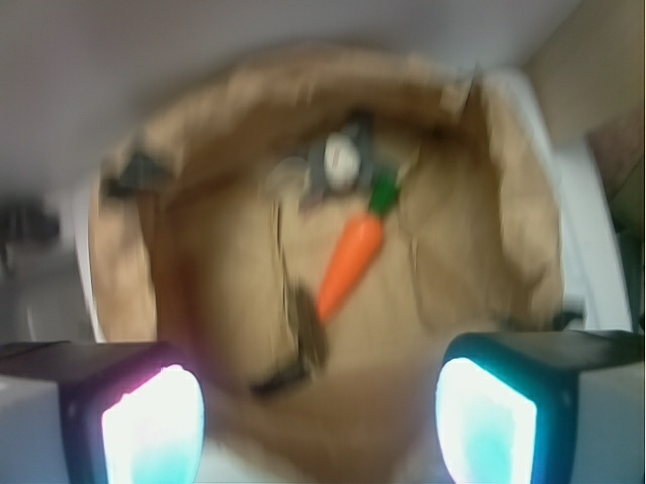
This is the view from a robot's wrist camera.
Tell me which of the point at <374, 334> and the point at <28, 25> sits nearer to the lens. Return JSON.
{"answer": "point at <28, 25>"}
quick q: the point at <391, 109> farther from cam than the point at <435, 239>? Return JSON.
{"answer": false}
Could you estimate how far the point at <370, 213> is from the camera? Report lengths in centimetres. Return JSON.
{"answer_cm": 25.1}
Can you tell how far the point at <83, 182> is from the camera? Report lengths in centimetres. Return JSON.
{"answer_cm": 28.6}
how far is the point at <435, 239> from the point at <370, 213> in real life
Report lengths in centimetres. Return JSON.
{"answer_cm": 5.9}
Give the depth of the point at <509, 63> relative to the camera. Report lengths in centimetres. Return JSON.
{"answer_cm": 25.7}
